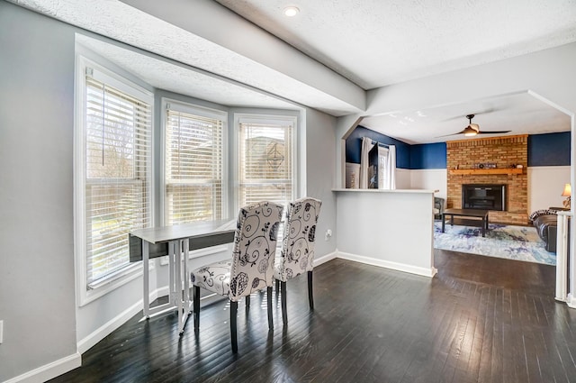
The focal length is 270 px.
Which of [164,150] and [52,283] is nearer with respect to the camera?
[52,283]

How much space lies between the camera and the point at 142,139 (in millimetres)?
2701

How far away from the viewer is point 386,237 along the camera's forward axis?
3861 mm

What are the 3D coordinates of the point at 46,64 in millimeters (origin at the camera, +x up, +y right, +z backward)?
(780, -1485, -1658)

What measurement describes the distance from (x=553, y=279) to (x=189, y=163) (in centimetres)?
460

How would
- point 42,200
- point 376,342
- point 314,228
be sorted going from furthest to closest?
point 314,228 → point 376,342 → point 42,200

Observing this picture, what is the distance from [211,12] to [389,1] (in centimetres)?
133

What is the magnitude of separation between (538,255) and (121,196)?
5.92m

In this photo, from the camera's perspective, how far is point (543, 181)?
7102mm

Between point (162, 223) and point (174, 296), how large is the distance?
0.81 m

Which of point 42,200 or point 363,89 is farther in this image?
point 363,89

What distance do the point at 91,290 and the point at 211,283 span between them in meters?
0.90

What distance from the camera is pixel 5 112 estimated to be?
1512 mm

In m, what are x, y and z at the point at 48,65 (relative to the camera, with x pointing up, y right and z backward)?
(0.78, -1.48, -1.67)

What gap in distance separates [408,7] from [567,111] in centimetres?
201

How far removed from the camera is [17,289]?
61.5 inches

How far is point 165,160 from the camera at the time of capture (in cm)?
293

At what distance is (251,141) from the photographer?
3.62 m

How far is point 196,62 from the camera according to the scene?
2.34 metres

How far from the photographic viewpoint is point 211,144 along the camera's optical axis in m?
3.31

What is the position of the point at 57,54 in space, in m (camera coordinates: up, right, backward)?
(0.87, -1.46, -1.71)

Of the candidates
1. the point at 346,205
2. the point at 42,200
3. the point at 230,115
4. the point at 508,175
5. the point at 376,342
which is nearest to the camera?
the point at 42,200
